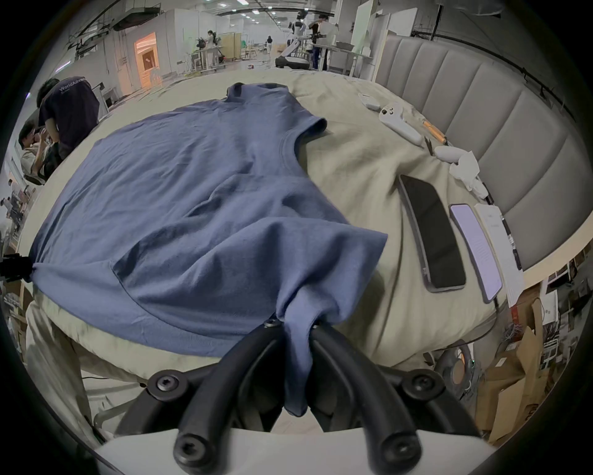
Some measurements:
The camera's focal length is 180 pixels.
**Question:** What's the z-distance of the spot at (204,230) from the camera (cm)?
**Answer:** The depth is 14.8 centimetres.

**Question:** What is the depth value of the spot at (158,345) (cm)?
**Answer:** Estimated at 9.8 centimetres.

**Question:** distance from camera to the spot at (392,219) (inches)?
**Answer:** Roughly 6.9 inches from the viewpoint.

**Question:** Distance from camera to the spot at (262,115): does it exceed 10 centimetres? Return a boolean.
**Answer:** True

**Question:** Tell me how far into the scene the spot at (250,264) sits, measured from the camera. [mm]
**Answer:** I'd estimate 109 millimetres.

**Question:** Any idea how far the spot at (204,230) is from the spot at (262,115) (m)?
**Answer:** I'd say 0.237 metres.

